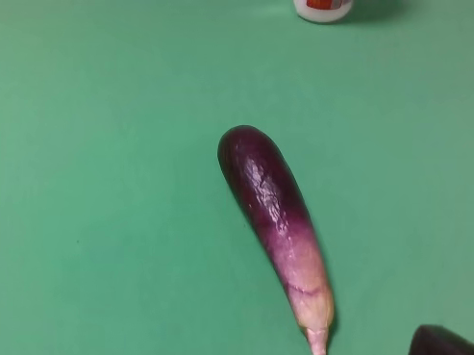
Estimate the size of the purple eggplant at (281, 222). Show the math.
True span: about 12.5 cm
Edge pixels: (234, 127), (331, 322)
Span in the image = sqrt((331 - 234)^2 + (322 - 127)^2) = 218 px
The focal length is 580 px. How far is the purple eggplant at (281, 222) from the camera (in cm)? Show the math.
Depth = focal length * true span / span in the image = 580 * 12.5 / 218 = 33.3 cm
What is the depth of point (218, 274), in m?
0.34
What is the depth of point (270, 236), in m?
0.32
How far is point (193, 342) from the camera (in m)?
0.32
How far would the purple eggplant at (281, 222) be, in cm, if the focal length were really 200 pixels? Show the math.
Depth = focal length * true span / span in the image = 200 * 12.5 / 218 = 11.5 cm
